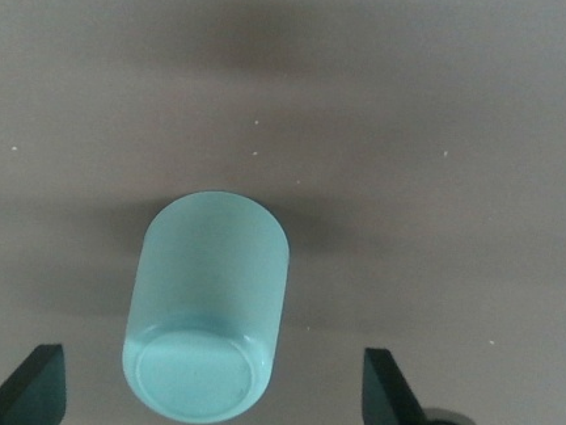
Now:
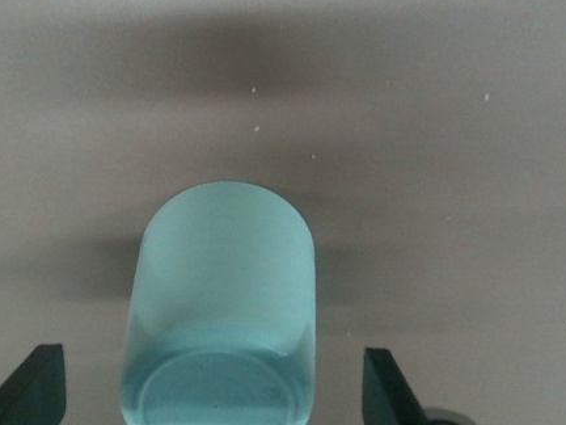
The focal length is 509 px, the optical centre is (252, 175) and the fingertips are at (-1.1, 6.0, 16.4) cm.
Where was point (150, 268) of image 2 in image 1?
[151, 259]
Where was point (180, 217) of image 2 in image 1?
[180, 219]
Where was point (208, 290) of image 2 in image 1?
[198, 285]
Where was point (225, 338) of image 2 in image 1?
[207, 323]
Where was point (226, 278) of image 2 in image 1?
[213, 277]
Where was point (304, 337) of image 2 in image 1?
[270, 328]
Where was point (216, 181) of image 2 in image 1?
[215, 191]
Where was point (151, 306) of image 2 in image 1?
[151, 292]
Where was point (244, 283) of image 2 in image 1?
[227, 283]
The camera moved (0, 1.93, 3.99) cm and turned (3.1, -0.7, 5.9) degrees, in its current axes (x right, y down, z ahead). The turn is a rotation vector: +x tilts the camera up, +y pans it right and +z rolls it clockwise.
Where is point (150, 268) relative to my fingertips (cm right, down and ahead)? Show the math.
In image 1: (151, 259)
Lens distortion: small
Corrected for the turn = (151, 259) rotated by (-3.1, 0.7, -5.9) degrees = (167, 297)
Shift in y = 297 - 268 = 29 px
Pixels from centre = 297 - 175 = 122 px
Depth = (focal length * move down - pixels from centre * move ahead) / shift = (509 * 1.93 - 122 * 3.99) / 29 = (982.37 - 486.78) / 29 = 495.59 / 29 = 17.1 cm
Right of the camera = (x - centre x) * depth / focal length = (150 - 252) * 17.1 / 509 = -3.4 cm
Down from the camera = (y - centre y) * depth / focal length = (268 - 175) * 17.1 / 509 = 3.1 cm
Offset = (right, down, depth) - fingertips = (-3.4, 3.1, 17.1) - (-1.1, 6.0, 16.4) = (-2.3, -2.9, 0.7) cm
Between the fingers? no
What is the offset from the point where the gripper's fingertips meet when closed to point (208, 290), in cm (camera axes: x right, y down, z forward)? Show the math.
In image 1: (198, 285)
Lens distortion: small
Corrected for the turn = (198, 285) rotated by (-3.1, 0.7, -5.9) degrees = (217, 319)
Shift in y = 319 - 290 = 29 px
Pixels from centre = 319 - 175 = 144 px
Depth = (focal length * move down - pixels from centre * move ahead) / shift = (509 * 1.93 - 144 * 3.99) / 29 = (982.37 - 574.56) / 29 = 407.81 / 29 = 14.1 cm
Right of the camera = (x - centre x) * depth / focal length = (208 - 252) * 14.1 / 509 = -1.2 cm
Down from the camera = (y - centre y) * depth / focal length = (290 - 175) * 14.1 / 509 = 3.2 cm
Offset = (right, down, depth) - fingertips = (-1.2, 3.2, 14.1) - (-1.1, 6.0, 16.4) = (-0.1, -2.8, -2.3) cm
Between the fingers? no
